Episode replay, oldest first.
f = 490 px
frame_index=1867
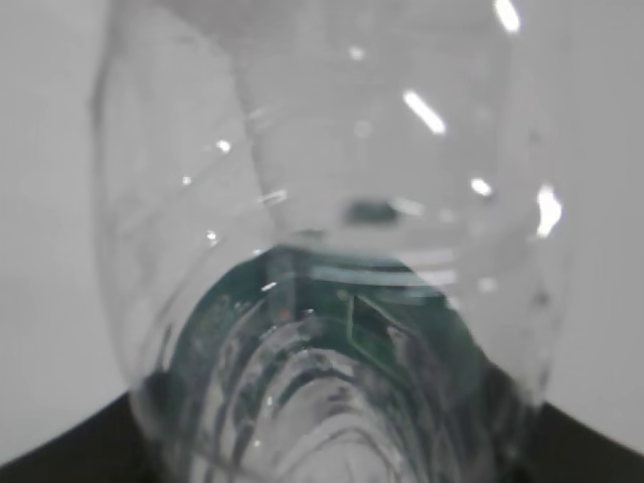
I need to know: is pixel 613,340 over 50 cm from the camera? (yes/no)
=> No.
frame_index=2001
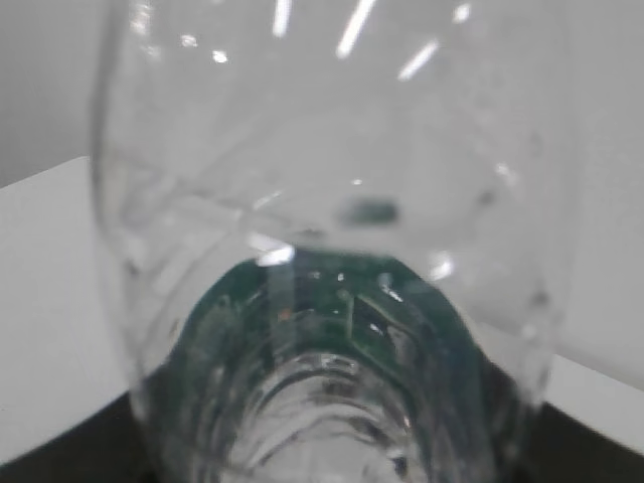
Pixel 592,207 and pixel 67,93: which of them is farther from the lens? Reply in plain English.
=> Of pixel 592,207 and pixel 67,93, the one sitting further away is pixel 67,93.
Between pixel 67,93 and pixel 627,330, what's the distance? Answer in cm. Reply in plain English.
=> The distance from pixel 67,93 to pixel 627,330 is 72.2 cm.
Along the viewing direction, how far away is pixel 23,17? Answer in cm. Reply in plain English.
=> Looking through the camera, pixel 23,17 is about 62.8 cm away.
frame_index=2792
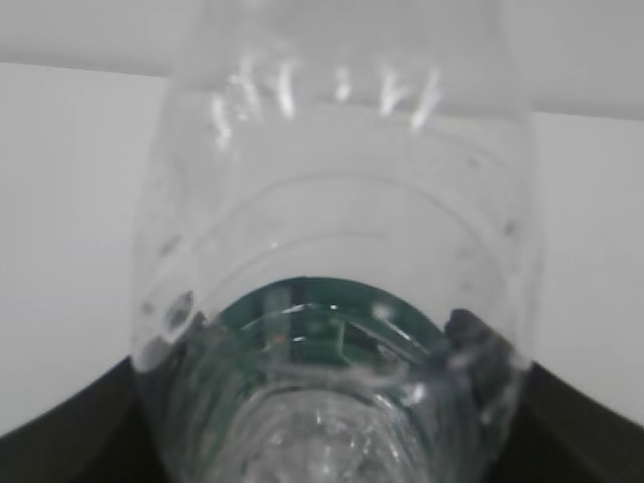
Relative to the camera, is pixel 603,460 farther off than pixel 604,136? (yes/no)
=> No.
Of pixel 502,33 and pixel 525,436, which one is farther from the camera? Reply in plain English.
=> Between pixel 502,33 and pixel 525,436, the one that lies farther from the camera is pixel 502,33.
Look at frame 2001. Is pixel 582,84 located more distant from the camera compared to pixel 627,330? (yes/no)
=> No.
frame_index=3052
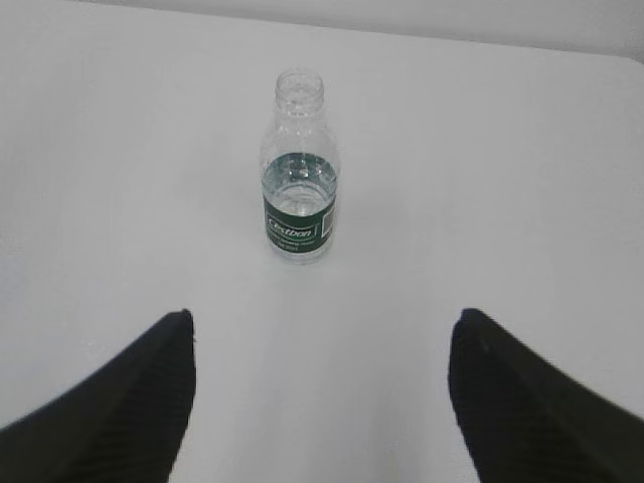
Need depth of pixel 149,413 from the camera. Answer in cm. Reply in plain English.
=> The picture puts pixel 149,413 at a depth of 8.8 cm.
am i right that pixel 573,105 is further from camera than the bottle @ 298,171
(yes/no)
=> Yes.
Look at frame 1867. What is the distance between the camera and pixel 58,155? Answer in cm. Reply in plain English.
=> Pixel 58,155 has a depth from the camera of 37.2 cm.
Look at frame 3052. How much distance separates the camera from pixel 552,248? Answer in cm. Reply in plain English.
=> Along the camera's viewing axis, pixel 552,248 is 44.1 cm out.
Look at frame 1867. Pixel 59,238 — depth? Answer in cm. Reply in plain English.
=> Pixel 59,238 sits 36.5 cm from the camera.
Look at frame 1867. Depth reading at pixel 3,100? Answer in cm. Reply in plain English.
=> Measured from the camera, pixel 3,100 is 38.0 cm away.
